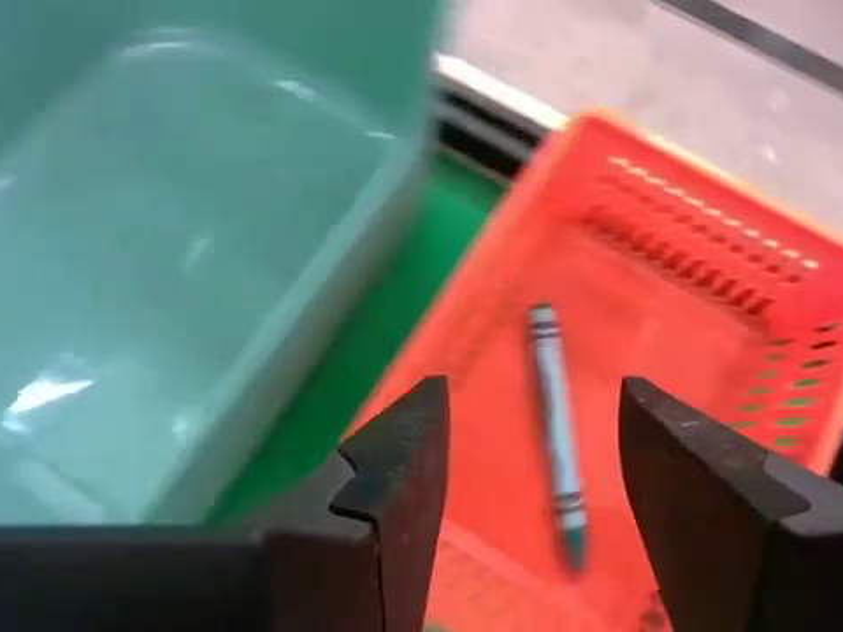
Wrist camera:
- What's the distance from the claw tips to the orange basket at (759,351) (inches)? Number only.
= 5.4
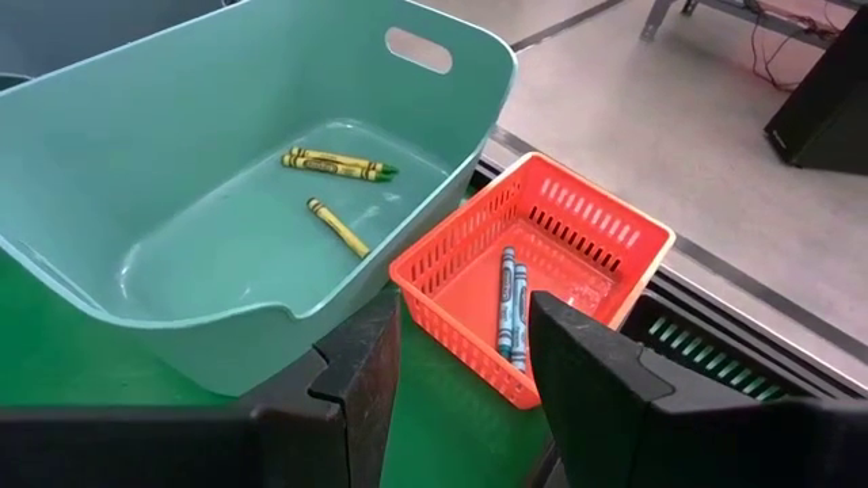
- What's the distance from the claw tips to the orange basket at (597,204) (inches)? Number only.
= 8.8
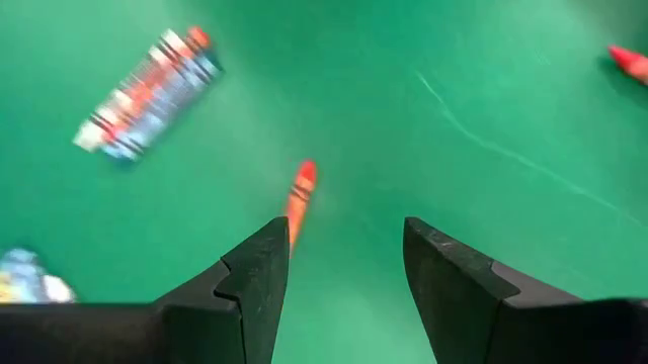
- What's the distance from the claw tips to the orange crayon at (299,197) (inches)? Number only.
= 3.1
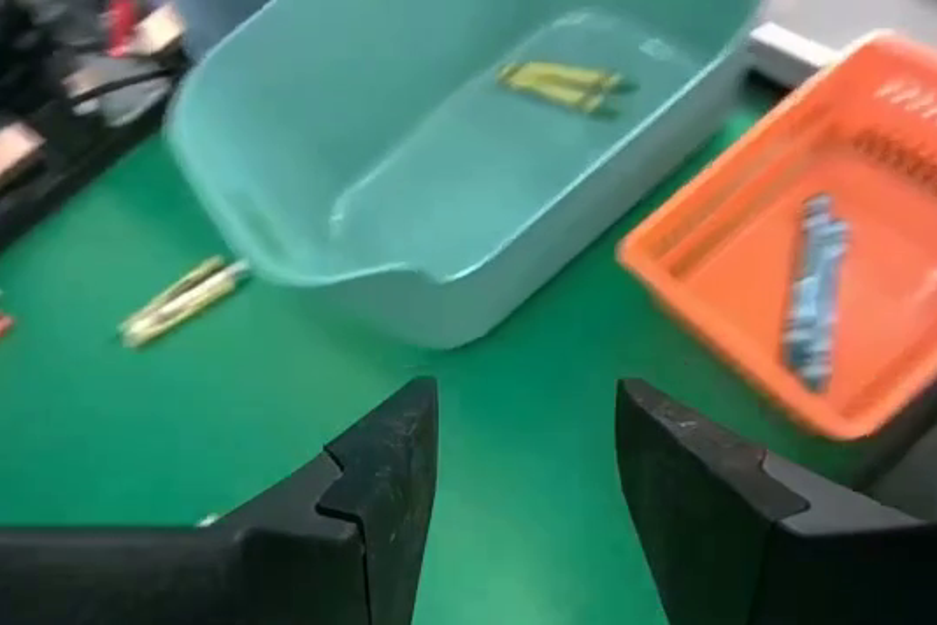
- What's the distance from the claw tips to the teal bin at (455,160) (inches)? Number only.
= 11.2
